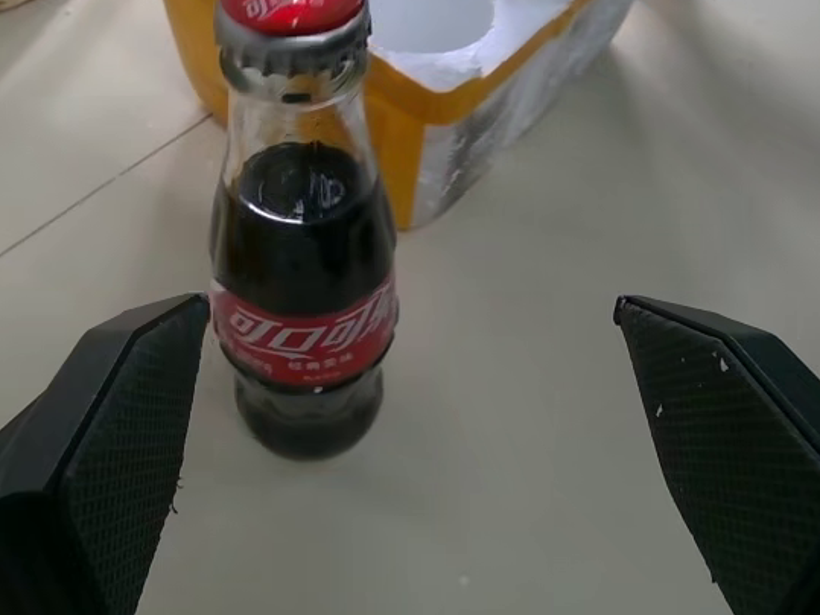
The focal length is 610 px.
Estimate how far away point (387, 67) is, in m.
0.20
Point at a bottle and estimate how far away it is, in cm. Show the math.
Pixel: (303, 232)
Edges: (214, 210), (389, 206)
Size in pixels = √((389 − 214)² + (210 − 206)²) = 175 px
True size ≈ 4.4 cm
Distance from the camera = focal length × true size / size in pixels = 610 × 4.4 / 175 = 15.3 cm
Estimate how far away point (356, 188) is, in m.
0.14
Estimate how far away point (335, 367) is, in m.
0.17
